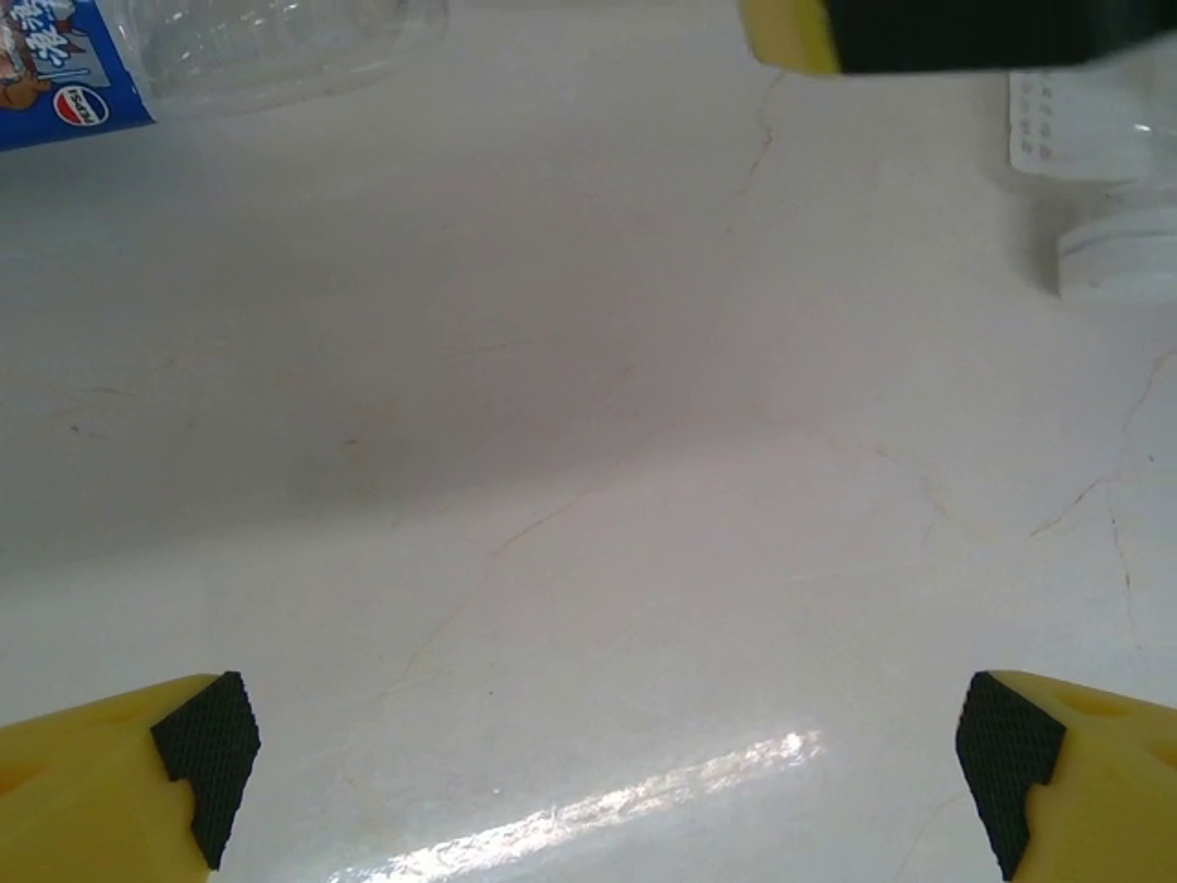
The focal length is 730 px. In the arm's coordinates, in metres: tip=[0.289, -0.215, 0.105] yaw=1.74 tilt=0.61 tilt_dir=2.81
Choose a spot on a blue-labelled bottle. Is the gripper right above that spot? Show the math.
Blue-labelled bottle: at (109, 67)
Spot straight below the gripper: (485, 612)
Error right in the picture: about -0.073 m
Error up in the picture: about 0.105 m
Picture right, in the arm's axes = (cos(yaw), sin(yaw)) = (cos(1.74), sin(1.74)) = (-0.168, 0.986)
Picture up, in the arm's axes = (-sin(yaw), cos(yaw)) = (-0.986, -0.168)
Move = error right * picture right + error up * picture up = -0.073 * (-0.168, 0.986) + 0.105 * (-0.986, -0.168) = (-0.091, -0.090) m
Target = tip + move = (0.289, -0.215) + (-0.091, -0.090) = (0.198, -0.305) m
Distance to move = sqrt((-0.091)^2 + (-0.090)^2) = 0.128 m
Lined up (within 0.02 m)? 0.128 >= 0.02, so no
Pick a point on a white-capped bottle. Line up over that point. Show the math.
White-capped bottle: at (1104, 203)
Spot straight below the gripper: (485, 612)
Error right in the picture: about 0.211 m
Error up in the picture: about 0.124 m
Picture right, in the arm's axes = (cos(yaw), sin(yaw)) = (cos(1.74), sin(1.74)) = (-0.168, 0.986)
Picture up, in the arm's axes = (-sin(yaw), cos(yaw)) = (-0.986, -0.168)
Move = error right * picture right + error up * picture up = 0.211 * (-0.168, 0.986) + 0.124 * (-0.986, -0.168) = (-0.158, 0.187) m
Target = tip + move = (0.289, -0.215) + (-0.158, 0.187) = (0.131, -0.028) m
Distance to move = sqrt((-0.158)^2 + 0.187^2) = 0.245 m
Lined up before moving (within 0.02 m)? 0.245 >= 0.02, so no
